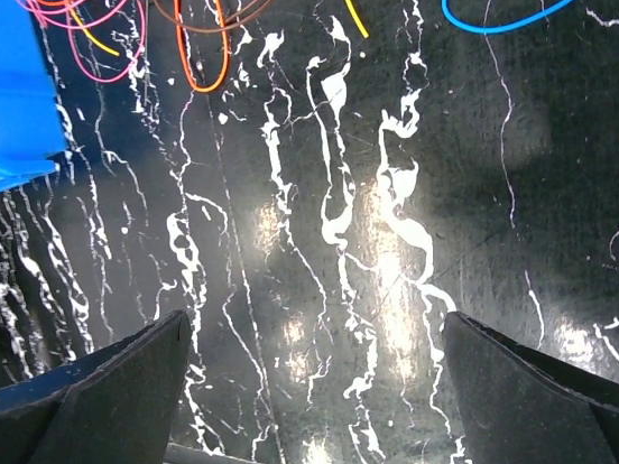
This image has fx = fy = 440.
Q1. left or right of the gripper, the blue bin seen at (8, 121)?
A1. left

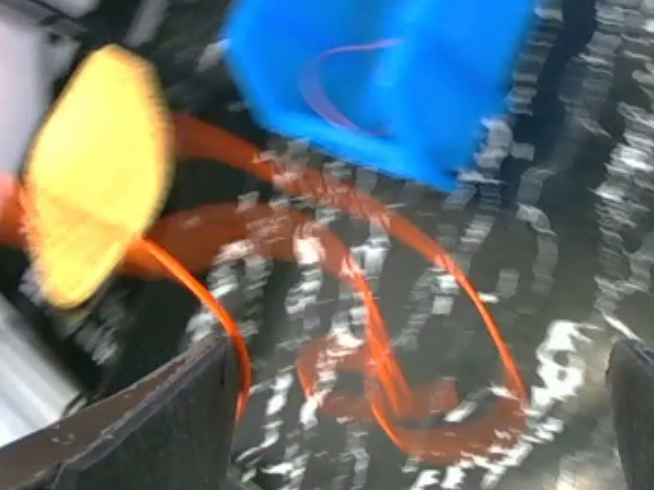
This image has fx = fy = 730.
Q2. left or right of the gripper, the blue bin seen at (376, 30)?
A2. left

